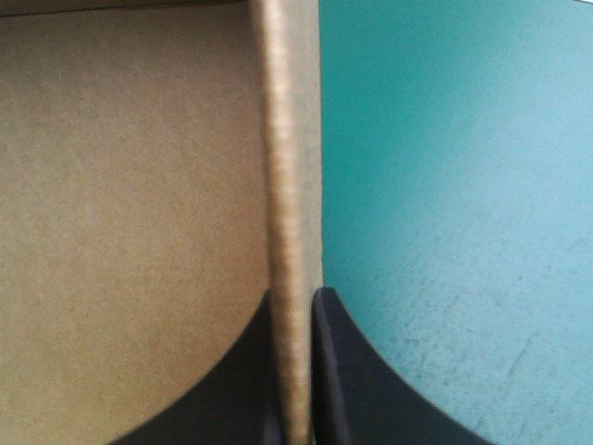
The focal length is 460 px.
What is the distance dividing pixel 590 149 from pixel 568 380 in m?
0.142

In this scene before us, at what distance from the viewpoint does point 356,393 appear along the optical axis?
7.3cm

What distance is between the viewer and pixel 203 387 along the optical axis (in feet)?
0.242

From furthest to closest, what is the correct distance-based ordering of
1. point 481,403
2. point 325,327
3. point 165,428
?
point 481,403 > point 325,327 > point 165,428

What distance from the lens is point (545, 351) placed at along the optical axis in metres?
0.266

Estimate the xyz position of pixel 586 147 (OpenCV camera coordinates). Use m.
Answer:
(0.185, -0.034, 0.294)

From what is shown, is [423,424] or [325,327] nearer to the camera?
[423,424]

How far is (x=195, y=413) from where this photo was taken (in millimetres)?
66

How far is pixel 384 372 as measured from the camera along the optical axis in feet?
0.265

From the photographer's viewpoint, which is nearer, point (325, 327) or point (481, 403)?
point (325, 327)

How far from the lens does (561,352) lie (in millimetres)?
264

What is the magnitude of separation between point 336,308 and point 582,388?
22.8 centimetres

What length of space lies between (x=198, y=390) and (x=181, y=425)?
0.011 meters

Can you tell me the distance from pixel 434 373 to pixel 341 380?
220 millimetres

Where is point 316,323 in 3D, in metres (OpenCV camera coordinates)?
(0.004, 0.026, 0.099)

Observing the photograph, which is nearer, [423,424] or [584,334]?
[423,424]

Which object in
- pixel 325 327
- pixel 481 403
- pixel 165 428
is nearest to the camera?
pixel 165 428

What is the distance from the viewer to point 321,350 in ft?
0.290

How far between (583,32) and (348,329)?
30.8 cm

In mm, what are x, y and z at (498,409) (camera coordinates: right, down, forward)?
(113, 116, 258)

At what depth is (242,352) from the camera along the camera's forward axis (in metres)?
0.086

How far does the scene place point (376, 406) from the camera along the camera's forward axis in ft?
0.227
